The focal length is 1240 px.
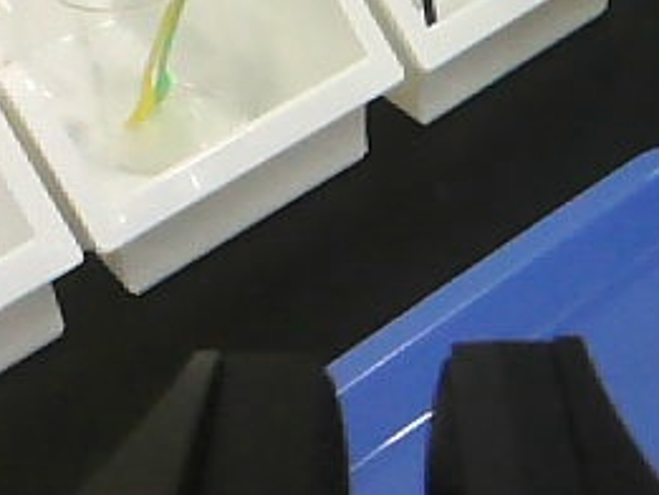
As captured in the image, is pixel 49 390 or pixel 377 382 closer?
pixel 377 382

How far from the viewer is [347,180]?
0.578m

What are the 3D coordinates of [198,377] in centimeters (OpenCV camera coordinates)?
(-1.1, 1.1, 11.1)

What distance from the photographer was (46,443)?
50.1 centimetres

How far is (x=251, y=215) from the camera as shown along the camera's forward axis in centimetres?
56.5

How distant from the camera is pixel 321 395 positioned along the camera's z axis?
10.9 centimetres

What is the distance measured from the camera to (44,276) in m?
0.486

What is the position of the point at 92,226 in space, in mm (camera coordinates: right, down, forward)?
(-91, -9, 491)

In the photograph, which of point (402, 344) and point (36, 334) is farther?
point (36, 334)

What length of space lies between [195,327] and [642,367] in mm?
182

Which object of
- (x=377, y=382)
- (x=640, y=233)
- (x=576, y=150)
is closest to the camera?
(x=377, y=382)

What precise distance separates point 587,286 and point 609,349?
0.099 ft

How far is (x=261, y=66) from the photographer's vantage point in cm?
59.9

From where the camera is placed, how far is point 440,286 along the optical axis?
0.526 metres

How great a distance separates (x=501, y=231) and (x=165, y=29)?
174mm

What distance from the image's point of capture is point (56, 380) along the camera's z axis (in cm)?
52.1

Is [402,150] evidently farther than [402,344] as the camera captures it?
Yes

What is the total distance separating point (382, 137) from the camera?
1.959ft

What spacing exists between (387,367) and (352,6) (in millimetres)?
165

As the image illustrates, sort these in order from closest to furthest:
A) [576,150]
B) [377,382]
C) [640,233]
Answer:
[377,382], [640,233], [576,150]

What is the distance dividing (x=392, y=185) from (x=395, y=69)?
0.059 metres

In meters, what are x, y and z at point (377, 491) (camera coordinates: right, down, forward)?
(0.018, 0.086, 0.460)

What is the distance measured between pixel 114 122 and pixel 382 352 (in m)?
0.214
